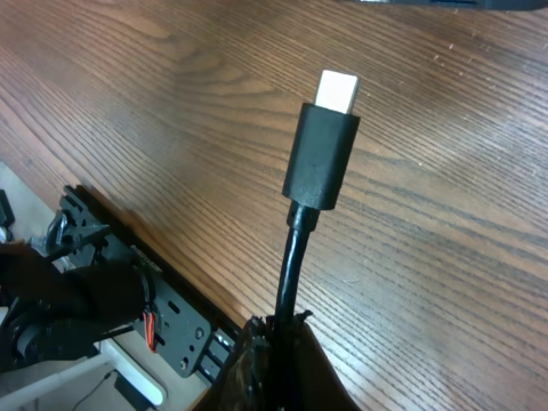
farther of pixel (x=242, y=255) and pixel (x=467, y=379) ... Pixel (x=242, y=255)
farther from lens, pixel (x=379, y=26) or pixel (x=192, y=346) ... Pixel (x=192, y=346)
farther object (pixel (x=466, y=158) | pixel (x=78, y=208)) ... Pixel (x=78, y=208)
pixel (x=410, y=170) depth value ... 26.2 cm
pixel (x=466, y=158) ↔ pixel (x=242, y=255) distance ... 20.1 cm
